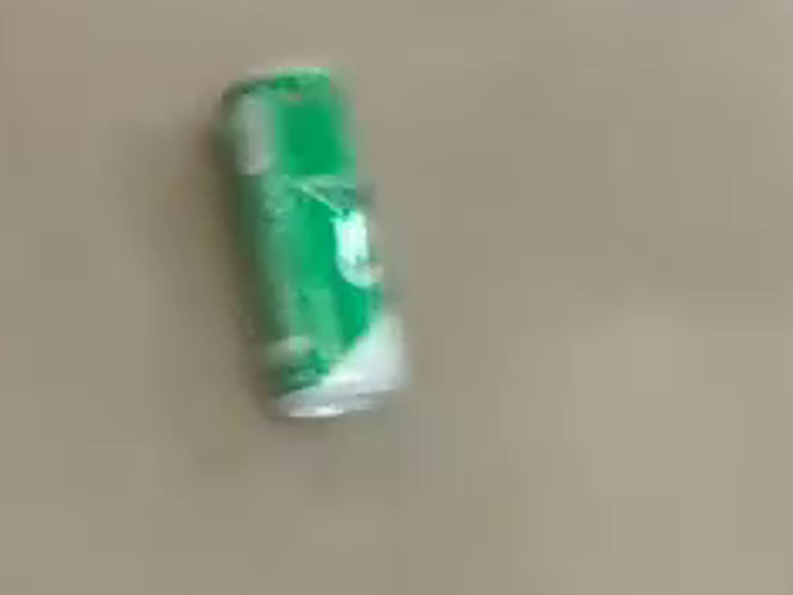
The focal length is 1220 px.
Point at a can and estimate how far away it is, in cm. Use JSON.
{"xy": [334, 344], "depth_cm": 45.5}
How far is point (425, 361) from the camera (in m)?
0.524
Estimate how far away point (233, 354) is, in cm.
48.9
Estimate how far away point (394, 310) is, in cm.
52.2
